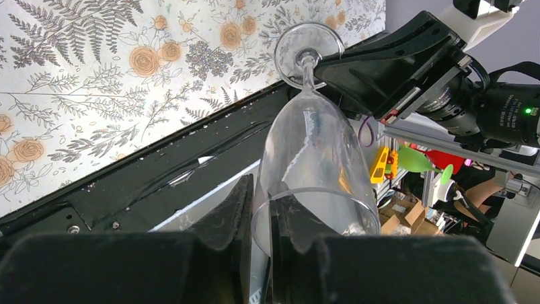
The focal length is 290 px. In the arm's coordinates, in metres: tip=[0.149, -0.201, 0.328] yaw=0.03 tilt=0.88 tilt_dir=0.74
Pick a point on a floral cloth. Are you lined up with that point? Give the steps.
Floral cloth: at (118, 58)
Where the gripper would land if lowered straight down: (100, 97)
Error right in the image ≈ 0.028 m
Error up in the image ≈ 0.048 m
Image right, in the arm's axes = (cos(yaw), sin(yaw)) = (cos(0.03), sin(0.03)) = (1.000, 0.030)
Image up, in the arm's axes = (-sin(yaw), cos(yaw)) = (-0.030, 1.000)
Move = error right × image right + error up × image up = 0.028 × (1.000, 0.030) + 0.048 × (-0.030, 1.000) = (0.027, 0.049) m
Target = tip + move = (0.149, -0.201) + (0.027, 0.049) = (0.176, -0.152) m
Distance to move = √(0.027² + 0.049²) = 0.056 m
Lined up (within 0.02 m)? 0.056 ≥ 0.02, so no
